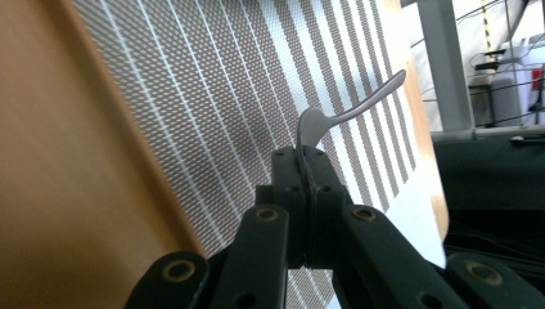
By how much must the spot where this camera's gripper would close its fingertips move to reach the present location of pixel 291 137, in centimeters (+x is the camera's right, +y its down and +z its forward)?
(0.2, -1.6, 4.0)

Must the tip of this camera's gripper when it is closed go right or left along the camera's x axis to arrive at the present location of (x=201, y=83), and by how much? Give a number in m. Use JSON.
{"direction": "left", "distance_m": 0.039}

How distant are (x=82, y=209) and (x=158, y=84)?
1.99 inches

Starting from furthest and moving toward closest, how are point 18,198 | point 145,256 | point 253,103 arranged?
point 253,103 → point 145,256 → point 18,198

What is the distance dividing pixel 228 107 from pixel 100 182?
0.06 metres

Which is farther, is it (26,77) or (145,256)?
(145,256)

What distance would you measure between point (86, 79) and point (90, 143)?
0.79 inches

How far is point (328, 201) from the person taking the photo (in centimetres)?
8.0

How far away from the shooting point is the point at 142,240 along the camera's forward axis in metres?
0.10

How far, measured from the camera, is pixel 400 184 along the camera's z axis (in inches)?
10.38

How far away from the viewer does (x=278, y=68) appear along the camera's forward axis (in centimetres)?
14.8

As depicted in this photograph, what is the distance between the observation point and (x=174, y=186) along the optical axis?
0.11 m

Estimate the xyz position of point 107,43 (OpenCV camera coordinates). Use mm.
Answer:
(-56, -38, 95)

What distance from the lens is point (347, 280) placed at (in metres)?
0.07

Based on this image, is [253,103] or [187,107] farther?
[253,103]

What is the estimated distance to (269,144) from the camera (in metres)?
0.14

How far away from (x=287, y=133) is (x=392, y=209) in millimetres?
157

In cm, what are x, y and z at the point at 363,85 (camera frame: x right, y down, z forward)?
(6.8, -5.1, 20.9)

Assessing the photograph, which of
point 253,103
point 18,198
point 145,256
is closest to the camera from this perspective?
point 18,198

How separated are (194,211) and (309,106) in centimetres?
9.0

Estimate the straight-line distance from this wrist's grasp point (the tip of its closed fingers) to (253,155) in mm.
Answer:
31

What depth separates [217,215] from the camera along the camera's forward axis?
0.406 feet

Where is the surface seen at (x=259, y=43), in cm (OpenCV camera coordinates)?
(-0.7, -5.5, 14.0)

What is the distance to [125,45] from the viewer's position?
9.9cm

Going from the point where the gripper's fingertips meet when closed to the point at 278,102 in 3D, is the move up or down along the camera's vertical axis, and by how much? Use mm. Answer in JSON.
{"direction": "up", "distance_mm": 34}
